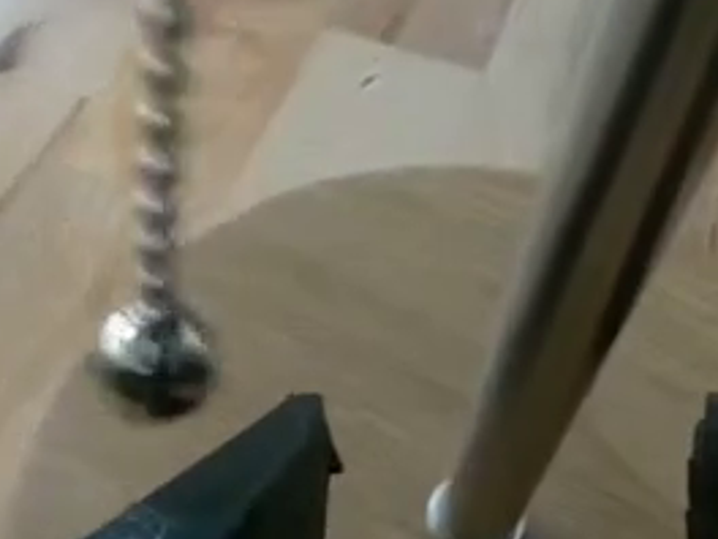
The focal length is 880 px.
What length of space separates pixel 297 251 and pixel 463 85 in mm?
100

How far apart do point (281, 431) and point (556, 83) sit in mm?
176

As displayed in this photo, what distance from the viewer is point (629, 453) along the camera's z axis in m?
0.142

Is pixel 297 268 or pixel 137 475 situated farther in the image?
pixel 297 268

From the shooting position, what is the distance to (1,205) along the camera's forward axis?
207mm

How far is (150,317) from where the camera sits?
152mm

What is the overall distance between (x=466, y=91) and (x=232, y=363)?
12.2 centimetres

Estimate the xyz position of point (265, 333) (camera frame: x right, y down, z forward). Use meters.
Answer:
(-0.016, 0.011, 0.152)

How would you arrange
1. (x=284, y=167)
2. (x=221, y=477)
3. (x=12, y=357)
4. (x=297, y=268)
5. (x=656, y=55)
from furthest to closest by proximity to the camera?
1. (x=284, y=167)
2. (x=12, y=357)
3. (x=297, y=268)
4. (x=221, y=477)
5. (x=656, y=55)

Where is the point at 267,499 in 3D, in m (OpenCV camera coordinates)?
(-0.008, 0.020, 0.077)

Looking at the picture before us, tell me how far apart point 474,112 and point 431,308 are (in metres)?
0.094

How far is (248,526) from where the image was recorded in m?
0.072

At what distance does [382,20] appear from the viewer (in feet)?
0.823

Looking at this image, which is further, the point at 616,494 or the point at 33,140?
the point at 33,140

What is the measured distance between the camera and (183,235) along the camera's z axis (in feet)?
0.672

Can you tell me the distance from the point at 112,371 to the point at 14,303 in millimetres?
58

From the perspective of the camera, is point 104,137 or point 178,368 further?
point 104,137

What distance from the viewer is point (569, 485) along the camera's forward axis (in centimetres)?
13.9

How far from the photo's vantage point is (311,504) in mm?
92

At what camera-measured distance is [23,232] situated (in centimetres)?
20.3

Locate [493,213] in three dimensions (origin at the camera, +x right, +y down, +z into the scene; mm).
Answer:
(26, -11, 170)

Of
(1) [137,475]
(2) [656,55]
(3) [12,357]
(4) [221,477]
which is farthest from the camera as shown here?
(3) [12,357]

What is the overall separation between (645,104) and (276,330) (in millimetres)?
99
